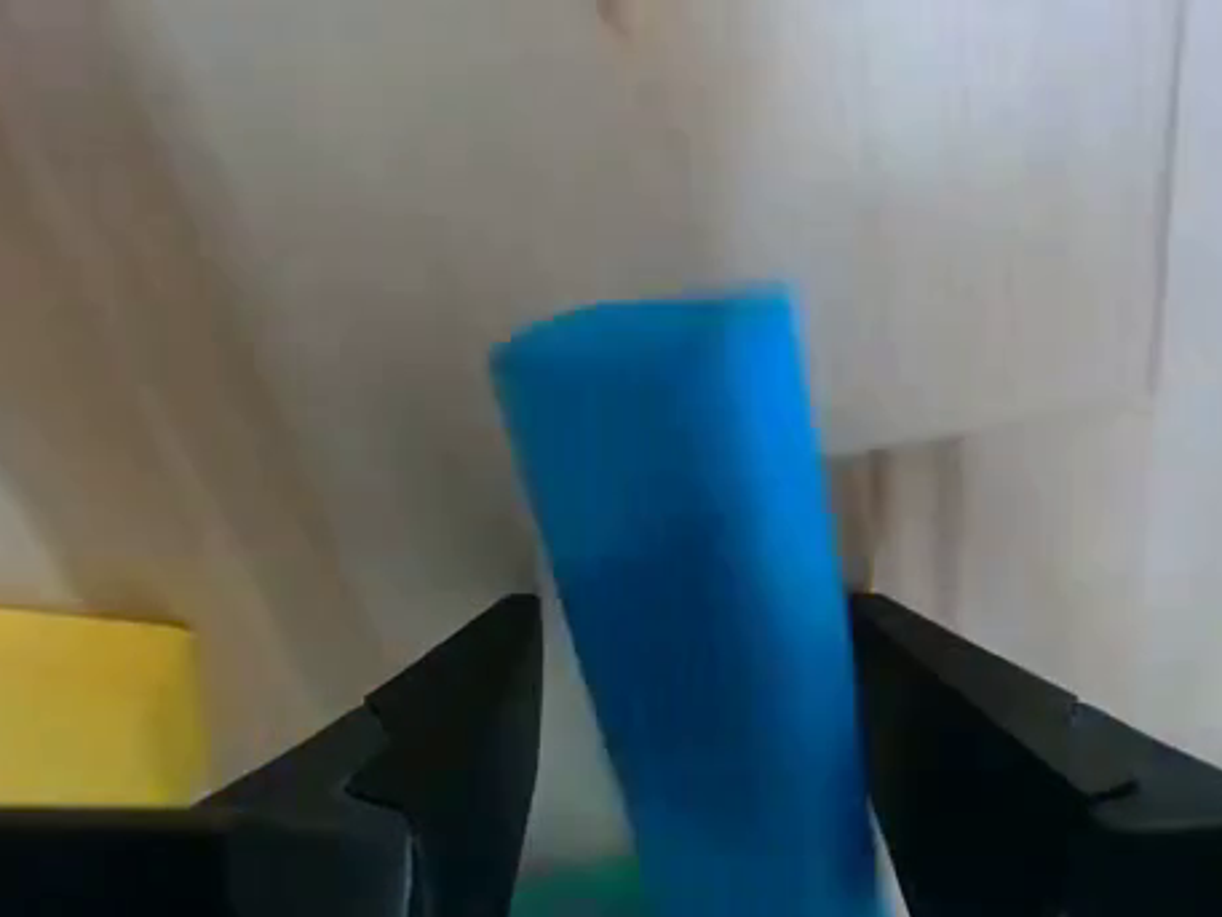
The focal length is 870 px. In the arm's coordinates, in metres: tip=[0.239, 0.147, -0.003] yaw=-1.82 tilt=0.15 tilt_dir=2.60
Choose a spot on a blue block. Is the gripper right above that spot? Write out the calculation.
Blue block: at (688, 589)
Where the gripper would land: (693, 636)
Gap right in the picture ≈ -0.002 m
Gap up in the picture ≈ 0.018 m
Picture right, in the arm's axes = (cos(yaw), sin(yaw)) = (cos(-1.82), sin(-1.82)) = (-0.247, -0.969)
Picture up, in the arm's axes = (-sin(yaw), cos(yaw)) = (0.969, -0.247)
Move = gap right * picture right + gap up * picture up = -0.002 * (-0.247, -0.969) + 0.018 * (0.969, -0.247) = (0.018, -0.003) m
New position = tip + move = (0.239, 0.147) + (0.018, -0.003) = (0.257, 0.144) m
Distance to move = sqrt(0.018^2 + (-0.003)^2) = 0.018 m
Lined up (within 0.02 m)? 0.018 < 0.02, so yes
